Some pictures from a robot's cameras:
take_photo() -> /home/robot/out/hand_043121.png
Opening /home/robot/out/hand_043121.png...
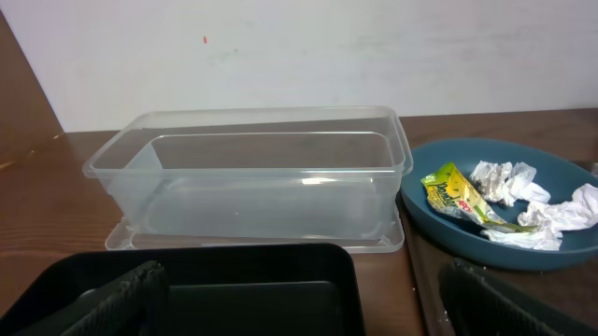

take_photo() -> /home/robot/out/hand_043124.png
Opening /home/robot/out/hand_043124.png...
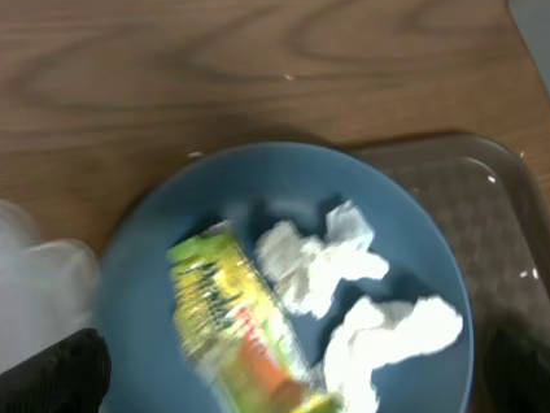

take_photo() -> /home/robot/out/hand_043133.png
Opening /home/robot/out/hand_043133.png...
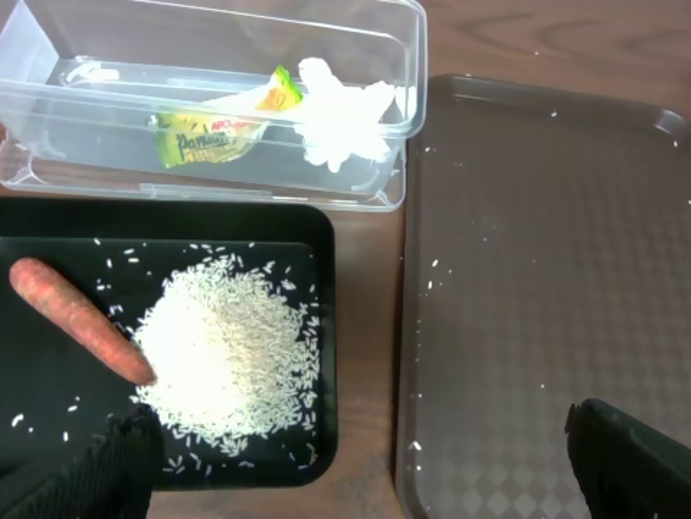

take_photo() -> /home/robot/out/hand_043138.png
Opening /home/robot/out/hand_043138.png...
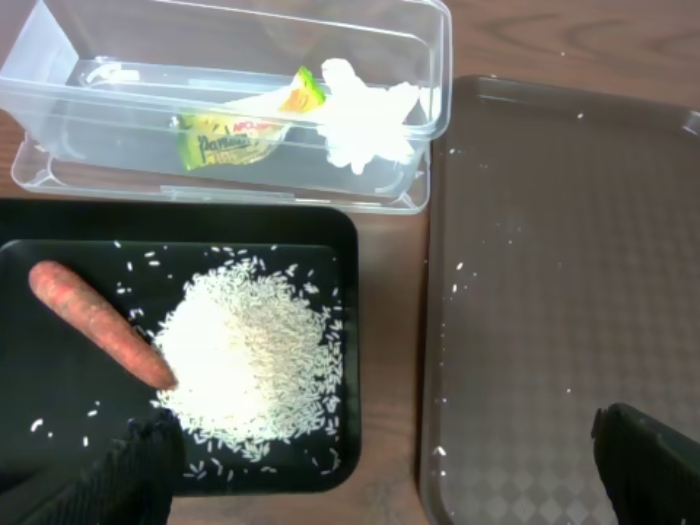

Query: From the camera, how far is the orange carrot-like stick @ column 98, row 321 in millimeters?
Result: about 315mm
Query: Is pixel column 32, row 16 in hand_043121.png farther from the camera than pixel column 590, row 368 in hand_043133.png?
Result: yep
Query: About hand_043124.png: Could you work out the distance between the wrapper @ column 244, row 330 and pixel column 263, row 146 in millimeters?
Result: about 107mm
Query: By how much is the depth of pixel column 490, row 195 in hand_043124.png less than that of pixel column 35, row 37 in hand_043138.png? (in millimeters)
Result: 67mm
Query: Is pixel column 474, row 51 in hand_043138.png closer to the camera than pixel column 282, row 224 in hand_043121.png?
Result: nope
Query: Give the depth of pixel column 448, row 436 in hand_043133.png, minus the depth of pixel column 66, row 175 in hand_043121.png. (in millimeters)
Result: -180mm
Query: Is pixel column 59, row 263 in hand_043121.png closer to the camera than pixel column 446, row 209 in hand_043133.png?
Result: yep
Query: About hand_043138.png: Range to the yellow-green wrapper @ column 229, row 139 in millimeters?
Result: about 341mm
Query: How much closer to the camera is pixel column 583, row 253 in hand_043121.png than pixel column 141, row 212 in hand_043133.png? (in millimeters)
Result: 105mm
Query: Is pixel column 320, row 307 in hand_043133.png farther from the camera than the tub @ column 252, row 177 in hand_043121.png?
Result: yep
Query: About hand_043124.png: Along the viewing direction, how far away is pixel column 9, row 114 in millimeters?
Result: about 290mm
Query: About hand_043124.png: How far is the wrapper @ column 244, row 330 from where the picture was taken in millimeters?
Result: about 245mm
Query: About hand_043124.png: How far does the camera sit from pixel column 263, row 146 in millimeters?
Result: about 246mm
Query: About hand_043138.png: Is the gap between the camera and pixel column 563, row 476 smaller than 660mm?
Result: yep
